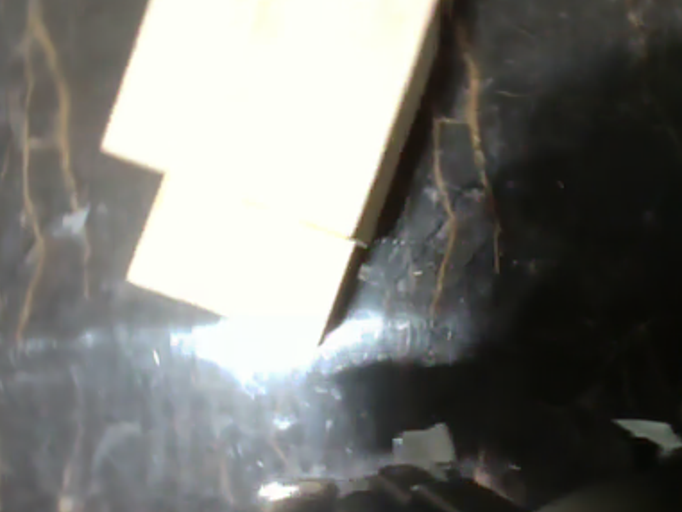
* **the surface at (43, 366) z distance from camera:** 11.6 in
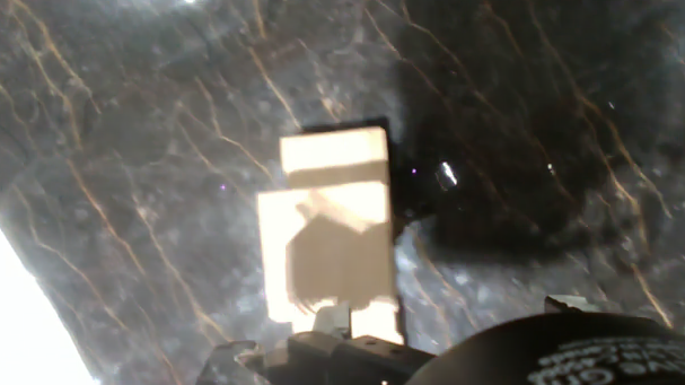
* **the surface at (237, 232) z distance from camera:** 13.9 in
